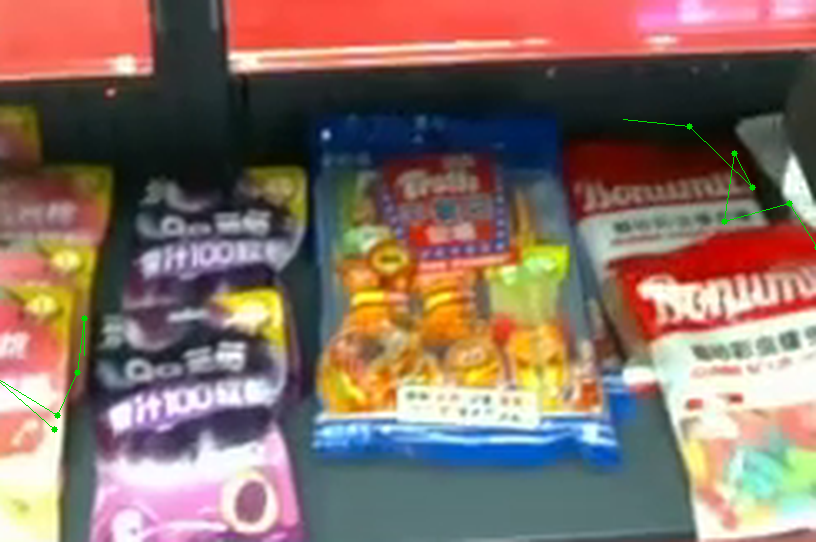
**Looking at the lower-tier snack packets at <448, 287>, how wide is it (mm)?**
155 mm

